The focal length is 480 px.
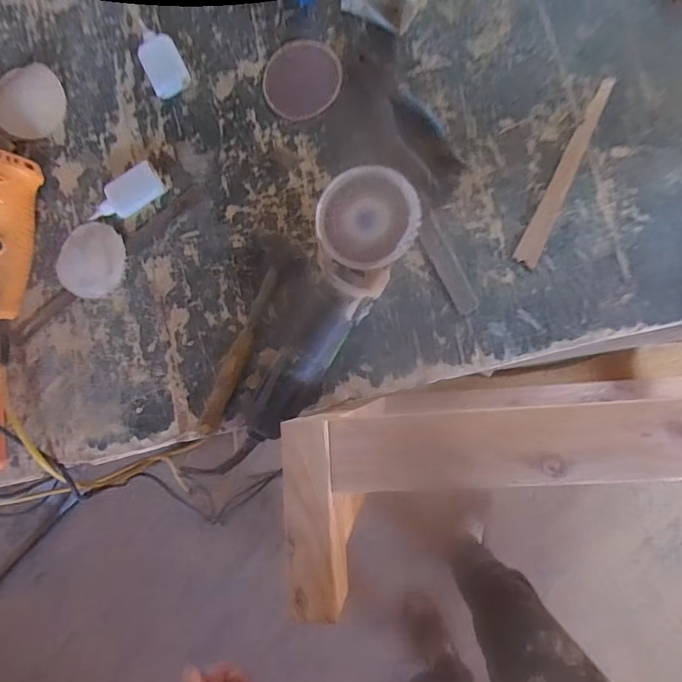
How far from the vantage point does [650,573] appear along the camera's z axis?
3.526 feet

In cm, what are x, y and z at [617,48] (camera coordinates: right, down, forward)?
(30.1, -31.8, 53.0)

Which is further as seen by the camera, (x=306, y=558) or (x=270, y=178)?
(x=270, y=178)

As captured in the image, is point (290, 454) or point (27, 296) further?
point (27, 296)

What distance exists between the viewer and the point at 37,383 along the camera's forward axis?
1.989 ft

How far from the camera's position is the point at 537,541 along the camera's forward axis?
1074 millimetres

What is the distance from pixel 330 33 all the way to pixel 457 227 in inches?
11.04

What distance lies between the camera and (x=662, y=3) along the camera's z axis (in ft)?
1.736

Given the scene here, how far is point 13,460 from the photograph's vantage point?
0.592 m

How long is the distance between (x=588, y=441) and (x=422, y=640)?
1.001 meters

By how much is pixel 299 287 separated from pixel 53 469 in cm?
36.9

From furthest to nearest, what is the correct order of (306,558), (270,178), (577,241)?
(270,178)
(577,241)
(306,558)

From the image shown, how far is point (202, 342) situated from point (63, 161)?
0.996ft

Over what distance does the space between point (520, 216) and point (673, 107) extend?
0.641ft

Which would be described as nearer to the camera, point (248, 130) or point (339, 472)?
point (339, 472)

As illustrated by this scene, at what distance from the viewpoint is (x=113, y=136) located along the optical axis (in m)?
0.620

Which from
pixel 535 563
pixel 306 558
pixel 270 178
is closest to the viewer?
pixel 306 558

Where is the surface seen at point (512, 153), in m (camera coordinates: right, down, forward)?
(0.189, -0.207, 0.535)

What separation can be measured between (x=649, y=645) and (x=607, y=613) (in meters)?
0.114

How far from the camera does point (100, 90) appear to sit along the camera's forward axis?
0.629 meters

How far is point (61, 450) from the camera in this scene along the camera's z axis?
587mm

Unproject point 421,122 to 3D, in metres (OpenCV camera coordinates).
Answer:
(0.090, -0.243, 0.543)

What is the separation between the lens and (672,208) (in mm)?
507
